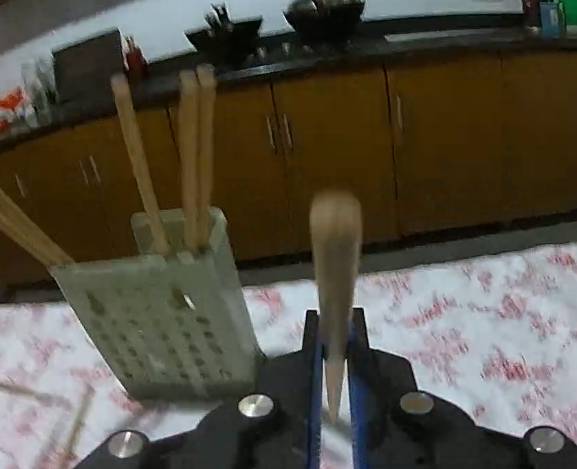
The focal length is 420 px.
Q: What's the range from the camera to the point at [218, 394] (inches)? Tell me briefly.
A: It's about 12.9 inches away.
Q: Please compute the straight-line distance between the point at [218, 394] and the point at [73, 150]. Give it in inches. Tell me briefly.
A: That's roughly 58.1 inches.
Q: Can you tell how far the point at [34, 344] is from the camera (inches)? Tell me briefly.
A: The camera is 17.0 inches from the point at [34, 344].
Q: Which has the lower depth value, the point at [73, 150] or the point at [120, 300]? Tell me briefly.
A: The point at [120, 300].
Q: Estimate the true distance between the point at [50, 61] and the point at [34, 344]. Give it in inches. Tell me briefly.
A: I get 77.0 inches.
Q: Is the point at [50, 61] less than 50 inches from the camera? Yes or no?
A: no
